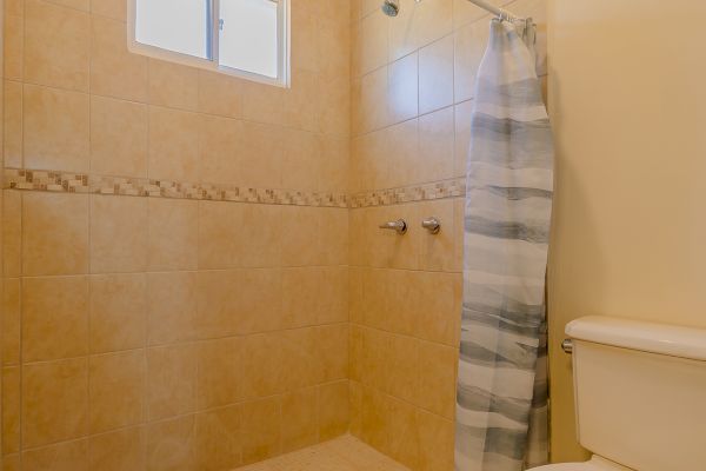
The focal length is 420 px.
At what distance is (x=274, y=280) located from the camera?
1.95m

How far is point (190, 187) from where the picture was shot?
1.73 metres

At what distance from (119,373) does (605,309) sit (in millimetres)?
1690

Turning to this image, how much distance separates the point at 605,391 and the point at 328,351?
4.32 feet

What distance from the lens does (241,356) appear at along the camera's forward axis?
1860mm

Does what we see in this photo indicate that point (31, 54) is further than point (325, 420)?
No

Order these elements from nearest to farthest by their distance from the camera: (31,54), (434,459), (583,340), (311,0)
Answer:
(583,340)
(31,54)
(434,459)
(311,0)

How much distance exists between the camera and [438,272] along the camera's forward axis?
1715 millimetres

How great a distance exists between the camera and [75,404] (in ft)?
4.98

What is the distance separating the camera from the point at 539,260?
1230 millimetres

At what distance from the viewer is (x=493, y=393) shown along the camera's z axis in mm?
1246

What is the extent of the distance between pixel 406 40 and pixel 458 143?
1.94 feet

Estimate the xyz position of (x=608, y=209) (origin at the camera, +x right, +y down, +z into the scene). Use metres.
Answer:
(0.73, -0.08, 1.19)

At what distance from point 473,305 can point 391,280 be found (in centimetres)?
69

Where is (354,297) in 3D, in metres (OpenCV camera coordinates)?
(0.01, 0.32, 2.18)

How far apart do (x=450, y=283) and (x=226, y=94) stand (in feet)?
4.07

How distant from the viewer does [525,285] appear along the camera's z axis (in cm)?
124

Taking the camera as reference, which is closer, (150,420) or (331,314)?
(150,420)

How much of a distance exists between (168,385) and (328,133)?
1353 mm

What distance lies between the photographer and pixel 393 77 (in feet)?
6.35

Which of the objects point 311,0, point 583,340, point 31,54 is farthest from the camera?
point 311,0

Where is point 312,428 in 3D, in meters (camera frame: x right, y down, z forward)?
(-0.20, 0.95, 2.07)

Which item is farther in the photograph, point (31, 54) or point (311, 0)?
point (311, 0)
